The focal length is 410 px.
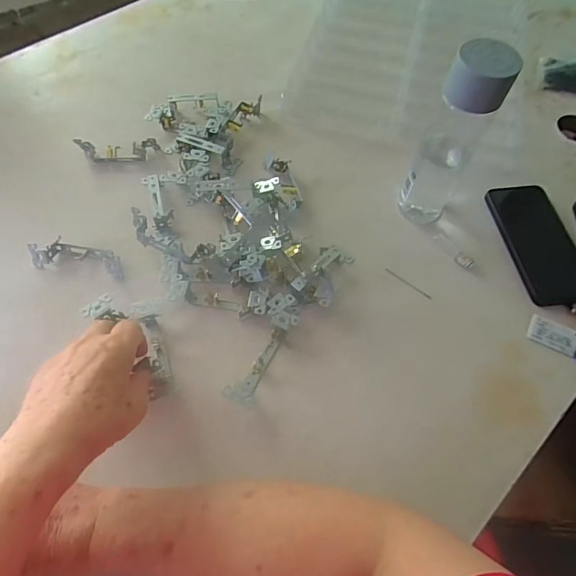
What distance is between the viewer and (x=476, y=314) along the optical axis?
453 mm

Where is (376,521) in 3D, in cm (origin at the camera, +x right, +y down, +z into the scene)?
(6.3, 16.6, 29.0)

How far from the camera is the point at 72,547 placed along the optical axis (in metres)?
0.297

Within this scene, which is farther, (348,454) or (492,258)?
(492,258)

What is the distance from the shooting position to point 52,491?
24.7 cm

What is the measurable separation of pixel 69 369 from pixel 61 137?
1.378 ft

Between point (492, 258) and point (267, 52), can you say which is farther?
point (267, 52)

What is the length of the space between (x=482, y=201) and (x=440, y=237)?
0.298 feet

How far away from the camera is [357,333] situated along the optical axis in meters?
0.430

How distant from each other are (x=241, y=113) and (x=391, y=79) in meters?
0.239

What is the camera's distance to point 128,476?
36.2 cm

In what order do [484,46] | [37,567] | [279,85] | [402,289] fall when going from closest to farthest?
[37,567] < [484,46] < [402,289] < [279,85]

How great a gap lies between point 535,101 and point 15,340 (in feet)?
2.586

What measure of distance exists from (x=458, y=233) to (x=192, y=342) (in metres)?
0.344

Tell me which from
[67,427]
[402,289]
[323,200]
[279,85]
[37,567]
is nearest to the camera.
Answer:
[67,427]

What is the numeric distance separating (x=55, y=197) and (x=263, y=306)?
0.323 metres

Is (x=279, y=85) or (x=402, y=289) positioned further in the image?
(x=279, y=85)

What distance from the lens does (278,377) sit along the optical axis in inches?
16.29

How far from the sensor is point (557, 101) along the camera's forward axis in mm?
616

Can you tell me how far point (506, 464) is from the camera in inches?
15.07

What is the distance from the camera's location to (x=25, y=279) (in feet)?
1.539

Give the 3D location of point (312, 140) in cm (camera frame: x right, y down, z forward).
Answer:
(3.5, -21.1, 57.7)

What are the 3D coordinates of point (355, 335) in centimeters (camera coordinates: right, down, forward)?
(7.1, 5.0, 42.8)
